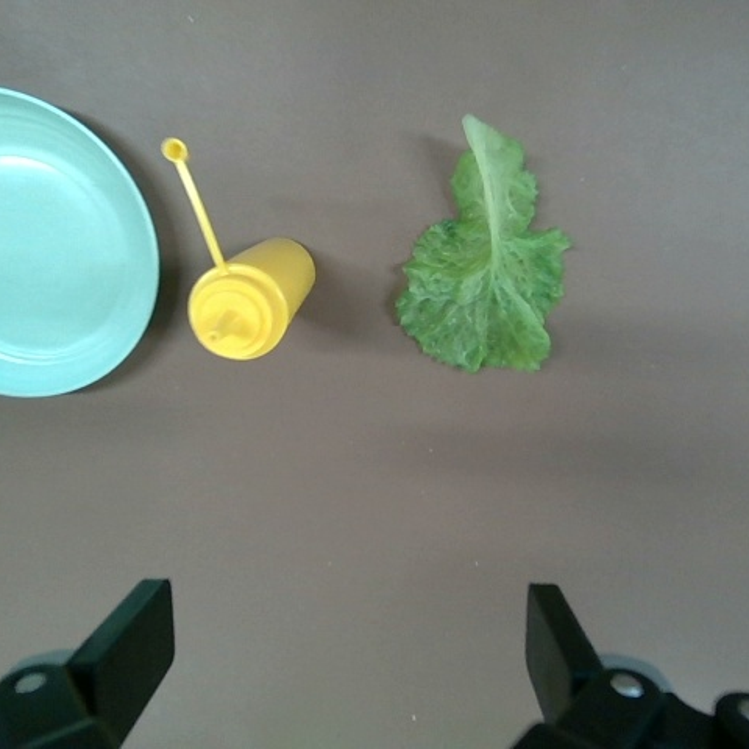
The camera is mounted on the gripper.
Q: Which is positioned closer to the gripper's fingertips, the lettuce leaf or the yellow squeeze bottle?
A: The yellow squeeze bottle.
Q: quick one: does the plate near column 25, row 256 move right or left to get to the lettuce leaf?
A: Right.
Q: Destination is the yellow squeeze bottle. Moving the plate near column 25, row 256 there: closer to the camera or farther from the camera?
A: Closer.
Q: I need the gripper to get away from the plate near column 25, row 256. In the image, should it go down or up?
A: Down.
